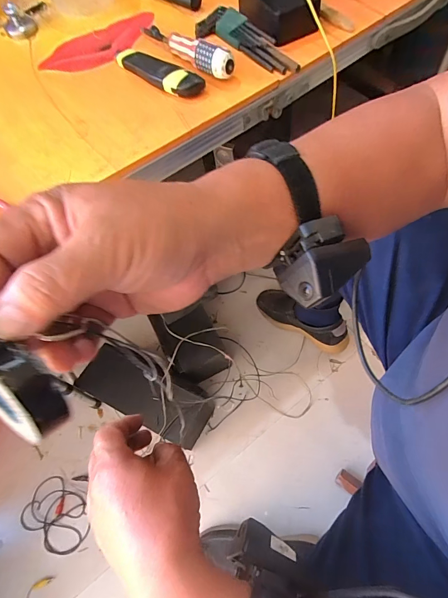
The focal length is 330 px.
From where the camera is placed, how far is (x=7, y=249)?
16.9 cm

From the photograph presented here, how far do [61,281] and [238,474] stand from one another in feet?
2.315

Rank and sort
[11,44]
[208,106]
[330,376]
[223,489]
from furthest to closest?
1. [330,376]
2. [223,489]
3. [11,44]
4. [208,106]

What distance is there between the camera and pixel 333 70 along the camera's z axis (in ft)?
1.786

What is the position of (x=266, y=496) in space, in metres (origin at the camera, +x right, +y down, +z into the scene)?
(0.098, 0.449, 0.685)

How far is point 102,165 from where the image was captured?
17.62 inches

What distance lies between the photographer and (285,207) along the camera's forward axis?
213 millimetres

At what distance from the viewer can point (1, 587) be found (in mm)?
647

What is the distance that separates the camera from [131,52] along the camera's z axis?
537mm

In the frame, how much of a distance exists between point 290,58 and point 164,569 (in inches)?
23.55

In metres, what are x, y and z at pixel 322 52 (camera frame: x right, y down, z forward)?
(0.148, -0.344, 0.517)

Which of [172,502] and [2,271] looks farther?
[172,502]

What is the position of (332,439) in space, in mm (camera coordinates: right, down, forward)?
(262, 338, 721)

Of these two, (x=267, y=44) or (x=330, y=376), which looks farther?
(x=330, y=376)

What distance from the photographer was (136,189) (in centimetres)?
17.8

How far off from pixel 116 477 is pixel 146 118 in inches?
17.26

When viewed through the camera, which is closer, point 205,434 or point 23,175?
point 23,175

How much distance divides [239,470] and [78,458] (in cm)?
38.1

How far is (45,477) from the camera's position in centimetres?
75.6

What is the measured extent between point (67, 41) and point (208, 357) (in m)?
0.582

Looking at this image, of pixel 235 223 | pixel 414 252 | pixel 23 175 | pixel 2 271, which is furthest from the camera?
pixel 23 175

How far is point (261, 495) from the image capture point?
0.687 m

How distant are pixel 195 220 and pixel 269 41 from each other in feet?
1.520
